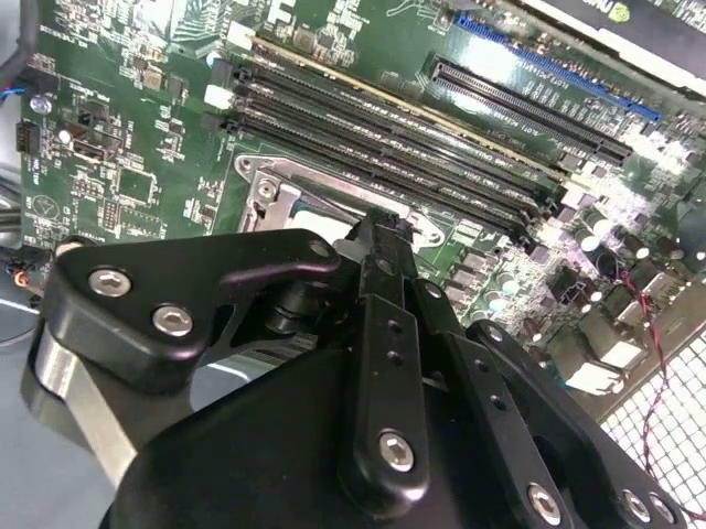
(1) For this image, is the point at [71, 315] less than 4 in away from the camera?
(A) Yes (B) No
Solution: A
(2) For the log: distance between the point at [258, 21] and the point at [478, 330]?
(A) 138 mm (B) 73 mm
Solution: A
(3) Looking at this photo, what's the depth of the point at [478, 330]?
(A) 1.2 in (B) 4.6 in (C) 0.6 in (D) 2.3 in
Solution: B
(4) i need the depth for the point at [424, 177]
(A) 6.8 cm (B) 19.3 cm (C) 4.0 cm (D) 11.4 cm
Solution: B
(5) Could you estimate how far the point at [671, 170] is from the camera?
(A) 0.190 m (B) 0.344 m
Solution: A
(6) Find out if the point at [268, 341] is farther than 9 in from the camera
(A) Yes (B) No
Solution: B
